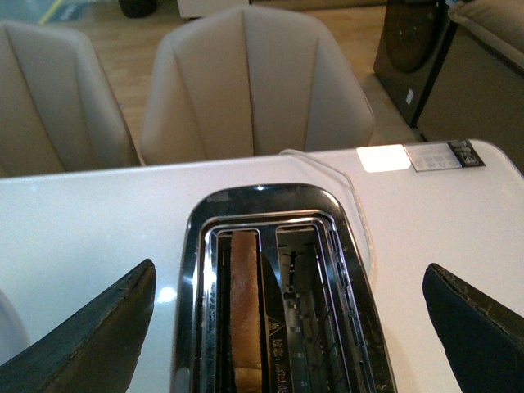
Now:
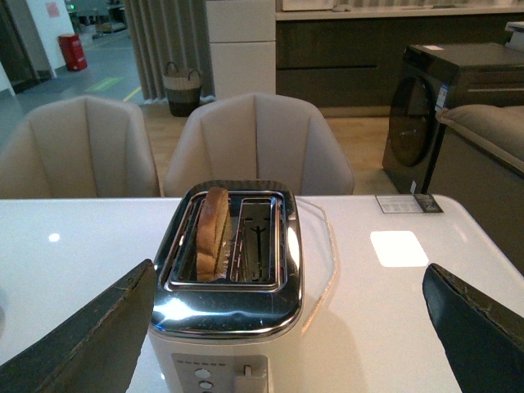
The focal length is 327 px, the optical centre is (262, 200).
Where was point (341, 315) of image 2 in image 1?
[388, 324]
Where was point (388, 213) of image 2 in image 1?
[421, 171]
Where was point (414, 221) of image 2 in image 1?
[453, 181]
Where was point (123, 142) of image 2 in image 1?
[74, 87]
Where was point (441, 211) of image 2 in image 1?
[483, 164]
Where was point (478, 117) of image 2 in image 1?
[503, 13]
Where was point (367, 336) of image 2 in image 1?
[420, 350]
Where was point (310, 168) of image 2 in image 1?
[319, 107]
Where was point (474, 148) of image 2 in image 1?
[491, 54]
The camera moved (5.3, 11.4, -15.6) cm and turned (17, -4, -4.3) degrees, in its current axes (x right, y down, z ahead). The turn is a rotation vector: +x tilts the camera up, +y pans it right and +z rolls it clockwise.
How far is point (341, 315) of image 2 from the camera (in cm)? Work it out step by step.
Same point in image 1: (388, 324)
Lens distortion: small
With the camera's turn undone = (388, 324) rotated by (-17, 4, 4.3) degrees = (426, 474)
Parallax in y = 474 − 315 = 159 px
Pixels from centre = 474 − 200 = 274 px
Depth = (focal length × move down − pixels from centre × move ahead) / parallax = (327 × 11.4 − 274 × (-15.6)) / 159 = (3727.8 − (-4274.4)) / 159 = 8002.2 / 159 = 50.3 cm
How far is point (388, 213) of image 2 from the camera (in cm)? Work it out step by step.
Same point in image 1: (421, 171)
Lens distortion: small
With the camera's turn undone = (421, 171) rotated by (-17, 4, 4.3) degrees = (453, 284)
Parallax in y = 284 − 213 = 71 px
Pixels from centre = 284 − 200 = 84 px
Depth = (focal length × move down − pixels from centre × move ahead) / parallax = (327 × 11.4 − 84 × (-15.6)) / 71 = (3727.8 − (-1310.4)) / 71 = 5038.2 / 71 = 71.0 cm
